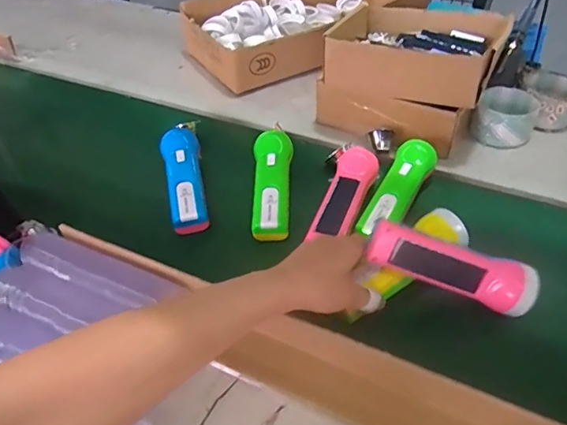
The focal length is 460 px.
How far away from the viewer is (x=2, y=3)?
111.9 centimetres

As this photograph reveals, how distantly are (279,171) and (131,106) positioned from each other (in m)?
0.358

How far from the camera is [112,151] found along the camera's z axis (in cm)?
80.4

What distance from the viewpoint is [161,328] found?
0.313m

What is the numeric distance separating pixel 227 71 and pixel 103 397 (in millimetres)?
574

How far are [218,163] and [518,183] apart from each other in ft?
1.389

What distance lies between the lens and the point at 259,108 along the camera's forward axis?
753 millimetres

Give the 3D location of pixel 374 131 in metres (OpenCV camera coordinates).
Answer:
(0.125, -0.111, 0.630)

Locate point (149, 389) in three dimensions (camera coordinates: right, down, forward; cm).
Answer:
(-8.5, 11.2, 29.7)

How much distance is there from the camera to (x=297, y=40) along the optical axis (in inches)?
29.65

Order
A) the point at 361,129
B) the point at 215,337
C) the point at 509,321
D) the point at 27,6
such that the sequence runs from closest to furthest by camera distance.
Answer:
the point at 215,337
the point at 509,321
the point at 361,129
the point at 27,6

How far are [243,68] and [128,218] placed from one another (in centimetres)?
30.8

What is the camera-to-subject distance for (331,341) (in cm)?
40.3

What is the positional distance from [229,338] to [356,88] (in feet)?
1.326

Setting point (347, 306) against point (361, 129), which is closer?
point (347, 306)

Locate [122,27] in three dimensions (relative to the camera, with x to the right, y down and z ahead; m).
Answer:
(-0.341, -0.392, 0.999)

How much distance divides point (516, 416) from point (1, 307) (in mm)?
466

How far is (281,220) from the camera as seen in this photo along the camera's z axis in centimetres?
53.6

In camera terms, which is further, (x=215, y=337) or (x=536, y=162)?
(x=536, y=162)

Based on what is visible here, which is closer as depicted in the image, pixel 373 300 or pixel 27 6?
pixel 373 300

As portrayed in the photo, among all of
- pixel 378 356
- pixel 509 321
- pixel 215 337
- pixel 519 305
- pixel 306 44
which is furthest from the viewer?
pixel 306 44

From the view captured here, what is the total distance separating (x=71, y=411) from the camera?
0.877ft

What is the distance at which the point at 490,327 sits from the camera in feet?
1.599
